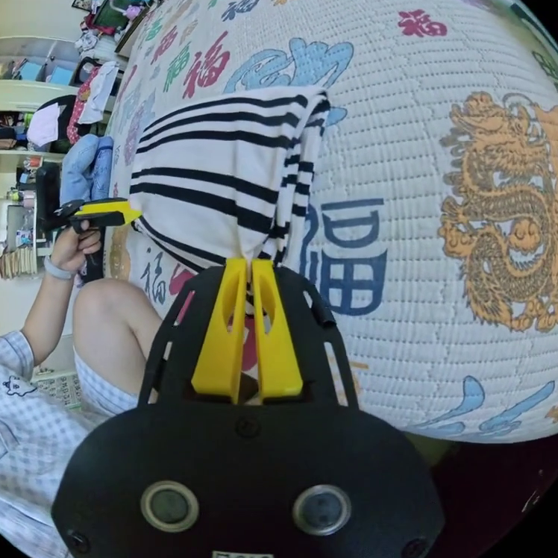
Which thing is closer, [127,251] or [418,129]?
[418,129]

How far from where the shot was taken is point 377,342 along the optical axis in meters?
0.120

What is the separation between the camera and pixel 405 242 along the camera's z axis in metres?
0.109

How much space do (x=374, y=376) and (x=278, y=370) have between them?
0.090 m

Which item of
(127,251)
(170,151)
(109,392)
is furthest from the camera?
(127,251)

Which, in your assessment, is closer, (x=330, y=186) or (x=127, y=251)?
(x=330, y=186)

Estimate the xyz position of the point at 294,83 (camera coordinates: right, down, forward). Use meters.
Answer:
(0.018, -0.156, 0.125)

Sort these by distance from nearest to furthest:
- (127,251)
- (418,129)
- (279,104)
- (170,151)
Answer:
(418,129) → (279,104) → (170,151) → (127,251)

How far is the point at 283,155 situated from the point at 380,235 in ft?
0.258

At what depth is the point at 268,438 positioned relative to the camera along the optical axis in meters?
0.044

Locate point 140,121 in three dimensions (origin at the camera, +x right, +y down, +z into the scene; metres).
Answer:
(-0.270, -0.315, 0.285)

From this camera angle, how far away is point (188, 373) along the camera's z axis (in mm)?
60

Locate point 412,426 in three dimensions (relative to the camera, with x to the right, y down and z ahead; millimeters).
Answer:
(96, 103, 110)

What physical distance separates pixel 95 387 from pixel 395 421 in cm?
38.4

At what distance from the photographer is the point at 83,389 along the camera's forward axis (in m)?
0.221

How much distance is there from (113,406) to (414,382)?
382 millimetres

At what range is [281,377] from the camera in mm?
64

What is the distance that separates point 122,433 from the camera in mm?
37

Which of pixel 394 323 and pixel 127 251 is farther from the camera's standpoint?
pixel 127 251

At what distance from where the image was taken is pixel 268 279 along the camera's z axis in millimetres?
103

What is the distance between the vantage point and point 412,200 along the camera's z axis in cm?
10.3

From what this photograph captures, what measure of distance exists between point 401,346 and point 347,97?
0.543ft

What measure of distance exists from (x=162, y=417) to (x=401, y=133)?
6.79 inches
